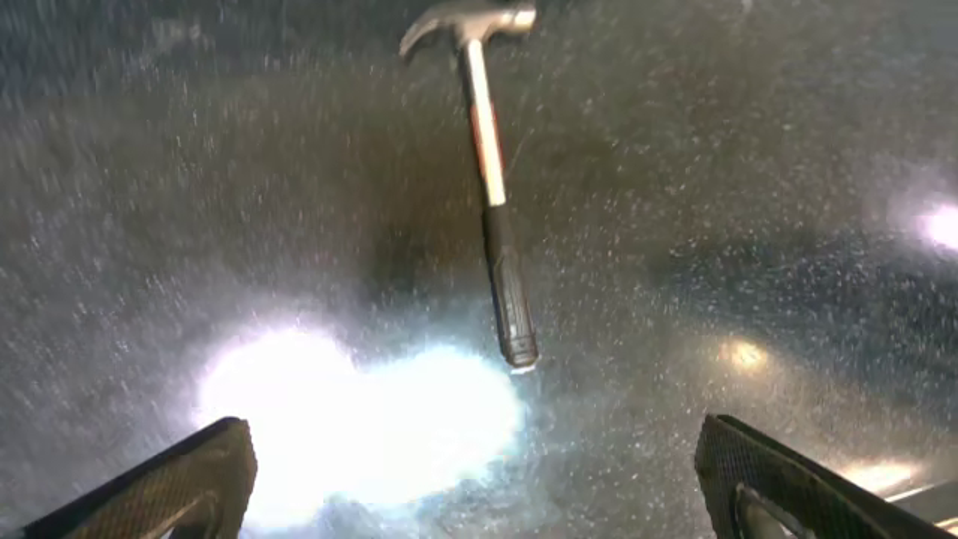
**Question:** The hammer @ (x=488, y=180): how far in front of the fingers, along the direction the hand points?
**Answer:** 17.2 centimetres

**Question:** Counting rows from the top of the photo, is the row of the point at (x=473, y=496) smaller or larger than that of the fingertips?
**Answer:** larger

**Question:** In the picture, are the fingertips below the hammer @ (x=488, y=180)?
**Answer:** yes

